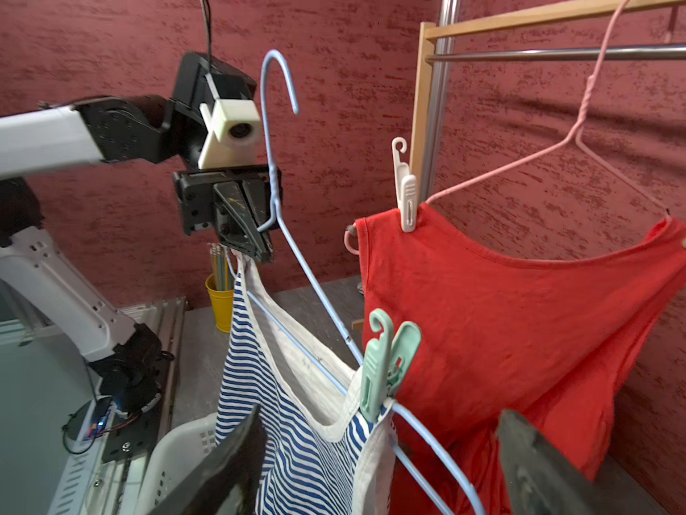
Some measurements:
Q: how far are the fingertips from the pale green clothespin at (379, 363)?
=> Around 4.1 cm
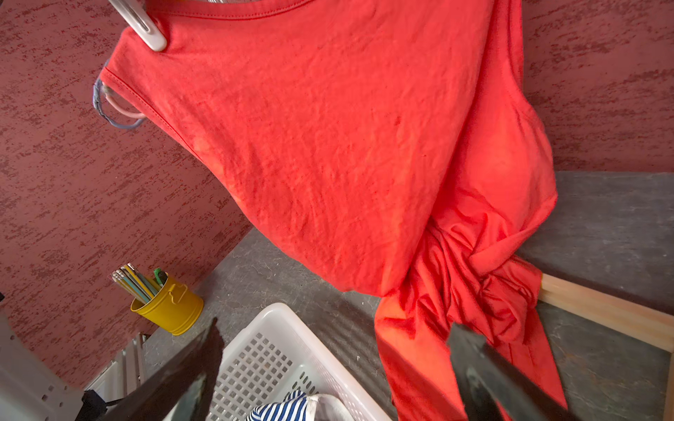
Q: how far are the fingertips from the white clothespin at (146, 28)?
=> Around 23.3 cm
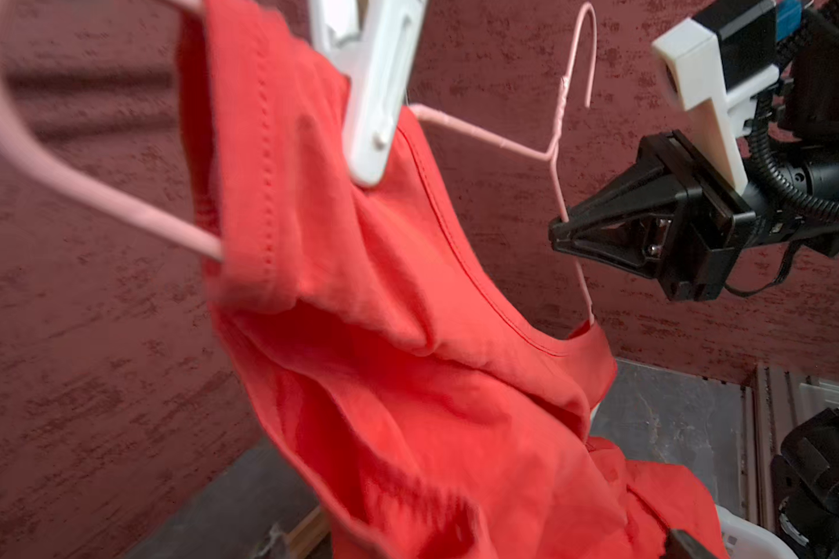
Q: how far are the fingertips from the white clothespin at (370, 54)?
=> Around 13.4 cm
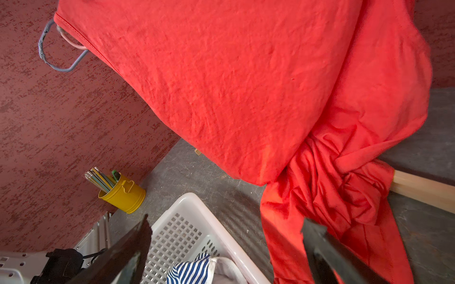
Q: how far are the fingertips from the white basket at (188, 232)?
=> Around 29.7 cm
